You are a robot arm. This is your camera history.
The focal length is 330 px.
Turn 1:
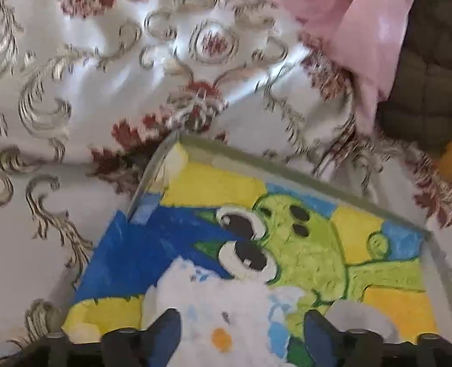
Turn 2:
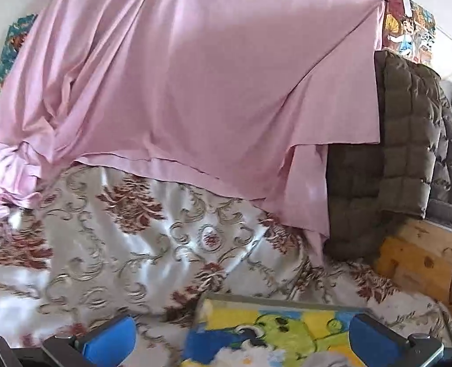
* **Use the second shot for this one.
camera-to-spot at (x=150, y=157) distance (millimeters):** 880
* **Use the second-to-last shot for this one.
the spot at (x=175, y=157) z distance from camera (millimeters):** 331
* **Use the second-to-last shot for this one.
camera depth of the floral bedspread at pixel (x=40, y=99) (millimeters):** 284
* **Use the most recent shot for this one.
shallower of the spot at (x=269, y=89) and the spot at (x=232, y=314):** spot at (x=232, y=314)
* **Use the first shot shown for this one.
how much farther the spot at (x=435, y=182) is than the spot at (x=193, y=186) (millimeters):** 111
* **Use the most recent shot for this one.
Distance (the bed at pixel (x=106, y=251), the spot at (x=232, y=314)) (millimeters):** 272
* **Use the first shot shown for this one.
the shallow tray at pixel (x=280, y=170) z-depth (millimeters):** 368
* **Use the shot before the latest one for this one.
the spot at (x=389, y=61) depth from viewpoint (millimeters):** 526
